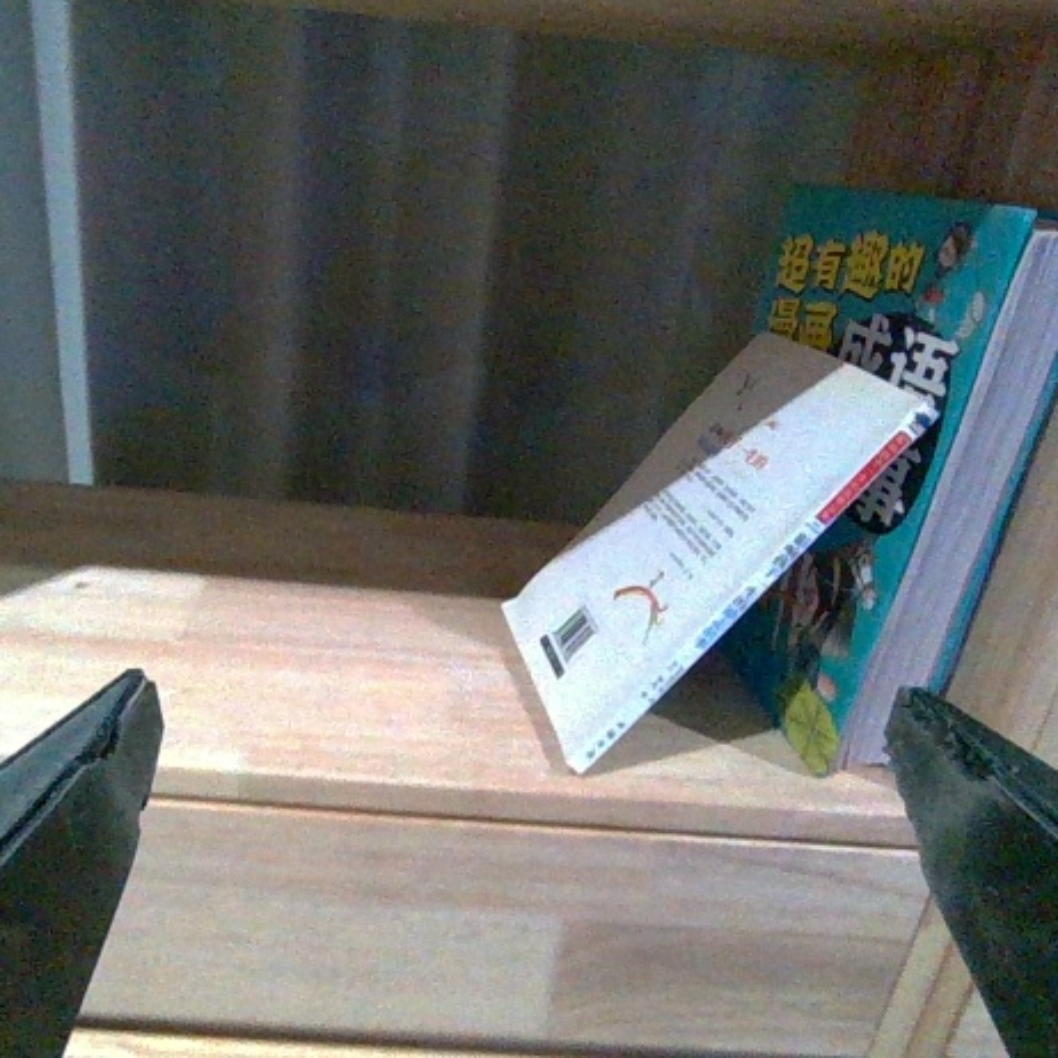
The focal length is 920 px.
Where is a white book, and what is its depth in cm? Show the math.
Position in the image: (793, 429)
Opposite edges: (539, 690), (855, 367)
Span in the image = sqrt((855 - 539)^2 + (690 - 367)^2) = 452 px
Physical span: about 20.4 cm
Depth = focal length * physical span / span in the image = 920 * 20.4 / 452 = 41.5 cm
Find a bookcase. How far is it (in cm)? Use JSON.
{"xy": [381, 869], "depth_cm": 39.2}
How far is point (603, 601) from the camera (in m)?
0.45
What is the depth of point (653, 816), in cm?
38.8
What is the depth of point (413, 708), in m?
0.43
